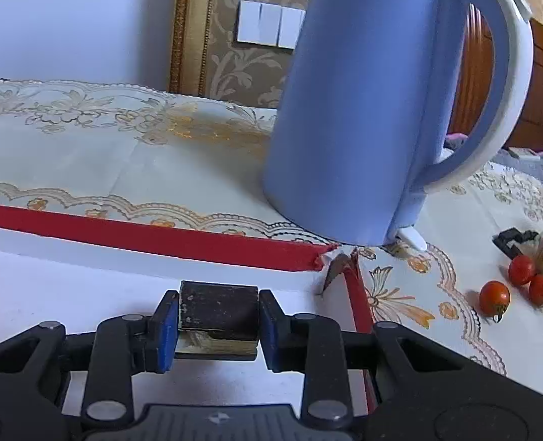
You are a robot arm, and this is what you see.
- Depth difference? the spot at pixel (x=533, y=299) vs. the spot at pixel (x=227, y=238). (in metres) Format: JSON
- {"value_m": 0.058}
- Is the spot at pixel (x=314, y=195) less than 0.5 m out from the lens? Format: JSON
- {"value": true}
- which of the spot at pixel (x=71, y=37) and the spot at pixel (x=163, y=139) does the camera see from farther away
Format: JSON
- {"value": "spot at pixel (x=71, y=37)"}
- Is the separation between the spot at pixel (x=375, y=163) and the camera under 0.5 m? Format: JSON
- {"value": true}
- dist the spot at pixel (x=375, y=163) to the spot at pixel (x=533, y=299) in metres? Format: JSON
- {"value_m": 0.201}
